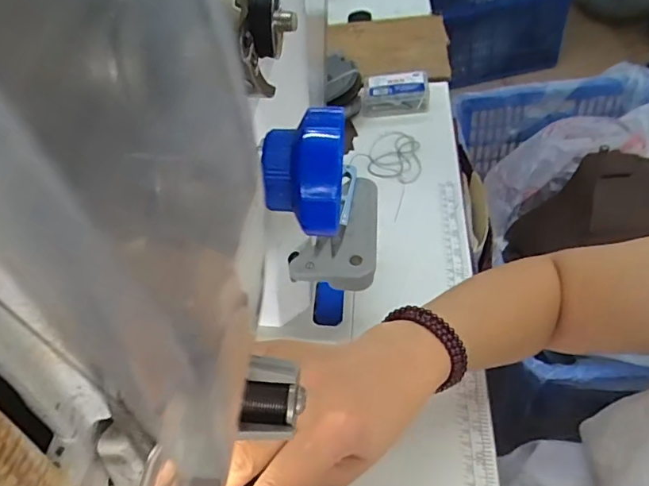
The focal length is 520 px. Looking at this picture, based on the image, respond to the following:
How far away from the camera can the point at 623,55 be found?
201.8cm

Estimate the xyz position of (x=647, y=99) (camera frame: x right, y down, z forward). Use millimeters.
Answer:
(593, -263, 952)

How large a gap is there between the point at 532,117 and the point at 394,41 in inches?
14.37

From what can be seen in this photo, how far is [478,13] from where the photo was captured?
176.3cm

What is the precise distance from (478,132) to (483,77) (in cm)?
115.3

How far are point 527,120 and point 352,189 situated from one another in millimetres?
685

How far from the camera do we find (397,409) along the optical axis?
0.803 ft

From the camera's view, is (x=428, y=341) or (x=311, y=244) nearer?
(x=428, y=341)

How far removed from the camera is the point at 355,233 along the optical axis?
1.431 ft

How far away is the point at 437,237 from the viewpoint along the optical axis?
0.55m

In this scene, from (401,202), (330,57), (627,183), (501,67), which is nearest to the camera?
(401,202)

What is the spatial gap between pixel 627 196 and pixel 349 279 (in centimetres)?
45.6

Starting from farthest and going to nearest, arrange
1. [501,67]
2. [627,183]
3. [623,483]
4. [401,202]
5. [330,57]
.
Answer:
[501,67]
[330,57]
[627,183]
[401,202]
[623,483]

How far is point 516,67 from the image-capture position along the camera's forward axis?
2033 millimetres

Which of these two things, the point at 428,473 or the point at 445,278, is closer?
the point at 428,473

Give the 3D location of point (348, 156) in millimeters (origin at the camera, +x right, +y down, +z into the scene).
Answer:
(31, -111, 659)

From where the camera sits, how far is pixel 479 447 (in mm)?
408

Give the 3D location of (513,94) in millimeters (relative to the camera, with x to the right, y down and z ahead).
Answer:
(359, -282, 982)

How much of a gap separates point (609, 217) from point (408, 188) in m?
0.29

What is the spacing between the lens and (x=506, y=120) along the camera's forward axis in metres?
1.01

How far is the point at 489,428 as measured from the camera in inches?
16.40

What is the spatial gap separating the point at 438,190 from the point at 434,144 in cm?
7.9

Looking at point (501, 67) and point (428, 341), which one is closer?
point (428, 341)
